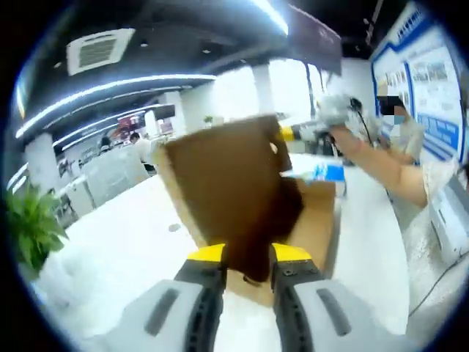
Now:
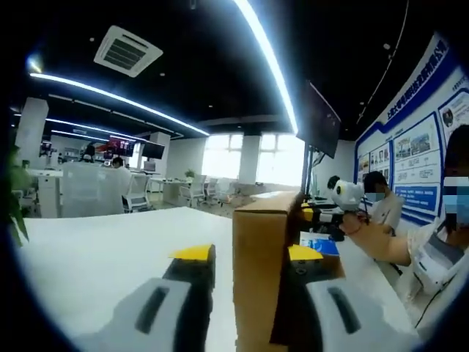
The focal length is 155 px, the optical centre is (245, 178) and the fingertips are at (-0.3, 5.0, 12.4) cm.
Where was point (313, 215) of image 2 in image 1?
[292, 133]
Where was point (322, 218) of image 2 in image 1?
[304, 137]
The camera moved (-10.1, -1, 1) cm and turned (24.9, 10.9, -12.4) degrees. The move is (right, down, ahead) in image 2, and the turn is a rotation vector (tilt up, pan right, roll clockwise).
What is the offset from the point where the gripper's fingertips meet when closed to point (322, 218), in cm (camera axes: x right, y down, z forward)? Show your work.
Same point in image 1: (304, 137)
Lens distortion: too large to triangulate
Depth by eye ≈ 31.6 cm
Right of the camera ≈ 17.7 cm
Down from the camera ≈ 9.4 cm
Offset = (right, down, depth) - fingertips = (17.7, 9.4, 31.6) - (-0.3, 5.0, 12.4) = (18.0, 4.4, 19.2) cm
Between the fingers? no
